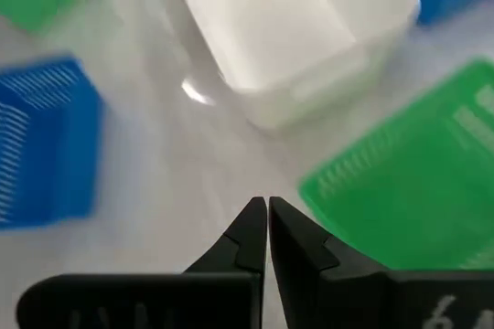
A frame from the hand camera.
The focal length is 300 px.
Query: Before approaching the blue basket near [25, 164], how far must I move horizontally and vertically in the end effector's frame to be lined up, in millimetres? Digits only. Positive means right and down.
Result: -237, 50
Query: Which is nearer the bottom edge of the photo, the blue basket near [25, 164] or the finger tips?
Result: the finger tips
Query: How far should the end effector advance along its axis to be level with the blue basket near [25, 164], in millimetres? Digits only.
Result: 187
